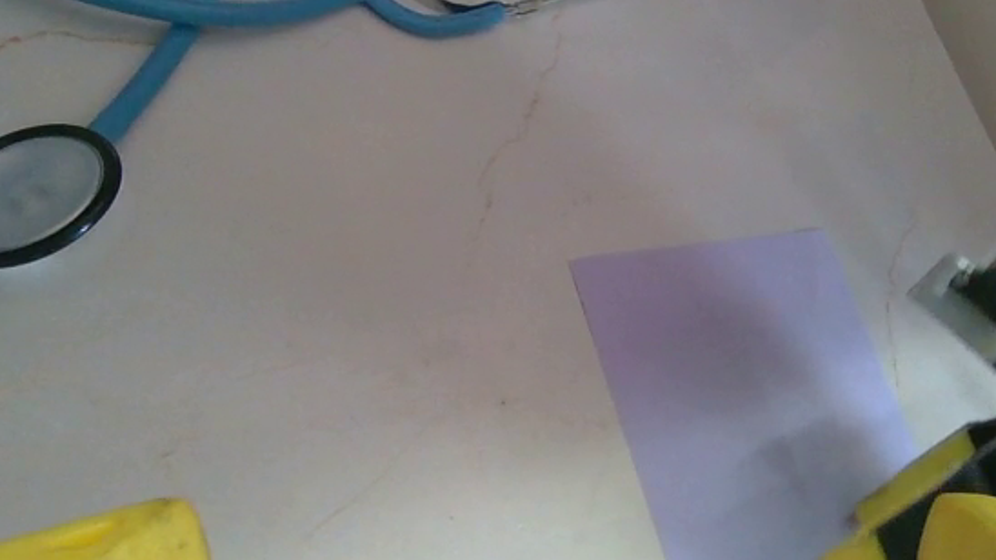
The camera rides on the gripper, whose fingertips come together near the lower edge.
- approach-axis distance from fingertips to the paper located at (756, 406): 20.0 cm
- remaining stroke from the gripper tips to the blue stethoscope: 11.0 cm
- wrist-cam fingertip alignment to the blue stethoscope: Left: 13.8 cm, up: 1.1 cm
- the paper located at (756, 406) offset left or right of the gripper: Right: 9.2 cm
